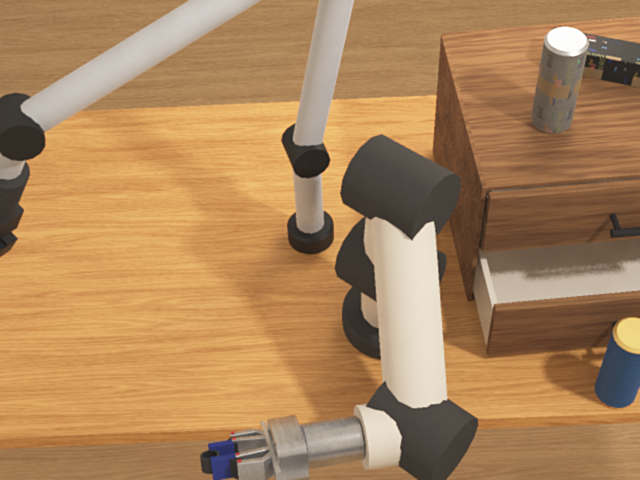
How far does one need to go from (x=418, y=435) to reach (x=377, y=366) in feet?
0.679

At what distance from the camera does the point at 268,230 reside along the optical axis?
148.4cm

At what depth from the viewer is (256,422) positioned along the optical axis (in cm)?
127.0

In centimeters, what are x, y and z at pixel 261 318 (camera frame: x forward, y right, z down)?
(137.8, -8.2, 11.0)

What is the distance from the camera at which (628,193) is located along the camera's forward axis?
1221 millimetres

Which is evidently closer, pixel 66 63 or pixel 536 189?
pixel 536 189

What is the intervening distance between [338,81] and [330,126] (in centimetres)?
154.4

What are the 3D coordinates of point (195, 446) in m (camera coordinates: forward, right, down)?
(2.305, -0.293, 0.486)

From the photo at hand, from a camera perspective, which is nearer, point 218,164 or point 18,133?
point 18,133

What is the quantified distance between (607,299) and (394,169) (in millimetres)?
336

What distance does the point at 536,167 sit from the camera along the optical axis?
4.029 ft

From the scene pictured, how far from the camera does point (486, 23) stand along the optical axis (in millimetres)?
3306

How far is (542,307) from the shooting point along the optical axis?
123.8 centimetres

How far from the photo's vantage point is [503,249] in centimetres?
128.4

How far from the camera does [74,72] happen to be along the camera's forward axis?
1091 mm

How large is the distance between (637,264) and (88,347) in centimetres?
78.6

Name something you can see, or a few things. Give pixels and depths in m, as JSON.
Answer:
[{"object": "cap", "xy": [207, 460], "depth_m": 1.119}]

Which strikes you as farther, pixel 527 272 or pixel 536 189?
pixel 527 272
